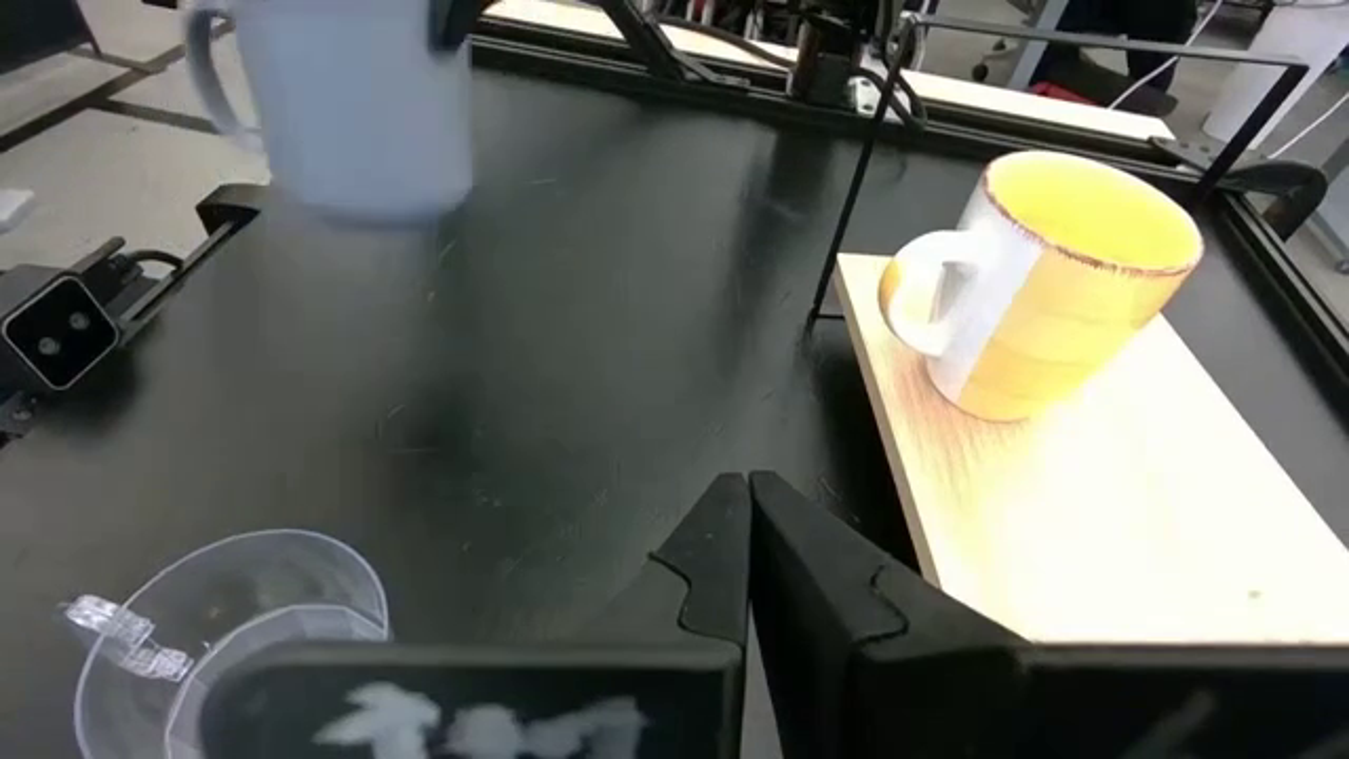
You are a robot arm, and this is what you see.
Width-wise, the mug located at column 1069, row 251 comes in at 8.7cm.
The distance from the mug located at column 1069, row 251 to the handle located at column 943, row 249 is 5.2cm.
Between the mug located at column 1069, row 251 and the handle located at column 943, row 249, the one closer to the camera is the mug.
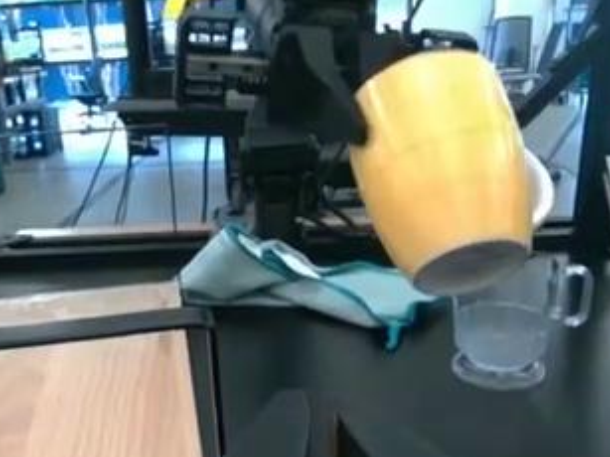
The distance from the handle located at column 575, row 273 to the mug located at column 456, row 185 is 19.5cm.
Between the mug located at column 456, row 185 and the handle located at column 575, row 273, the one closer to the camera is the mug.
